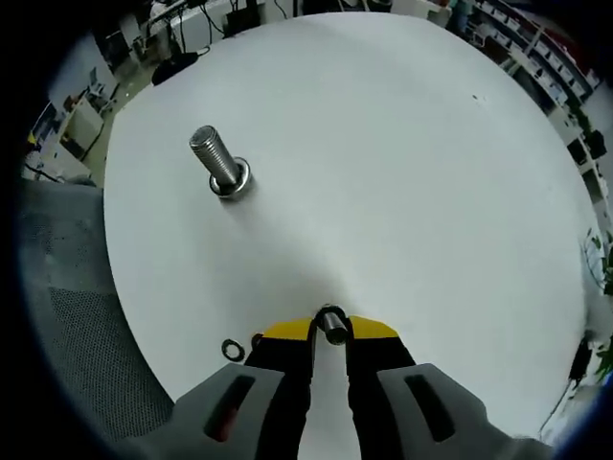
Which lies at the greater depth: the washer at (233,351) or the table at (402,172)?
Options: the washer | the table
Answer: the table
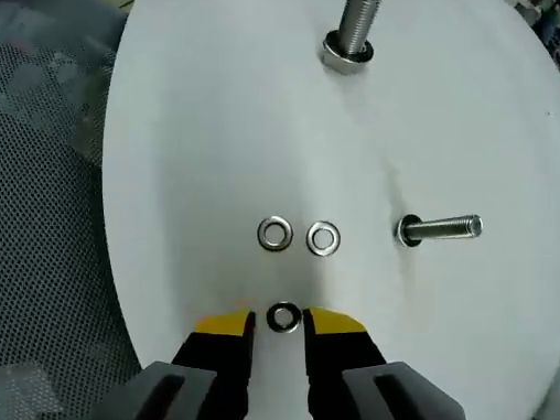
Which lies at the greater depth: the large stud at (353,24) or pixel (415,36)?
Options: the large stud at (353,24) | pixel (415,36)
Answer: pixel (415,36)
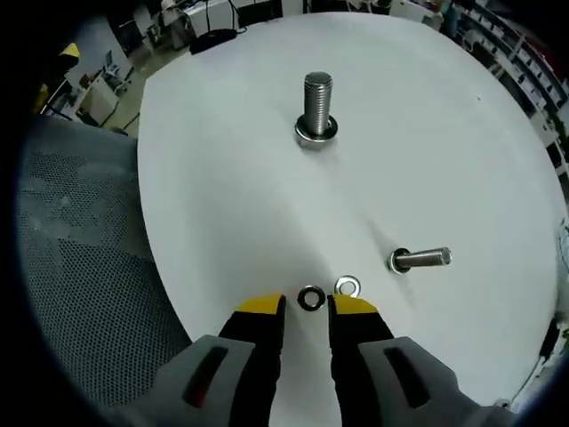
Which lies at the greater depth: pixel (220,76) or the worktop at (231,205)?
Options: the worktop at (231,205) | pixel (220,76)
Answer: pixel (220,76)
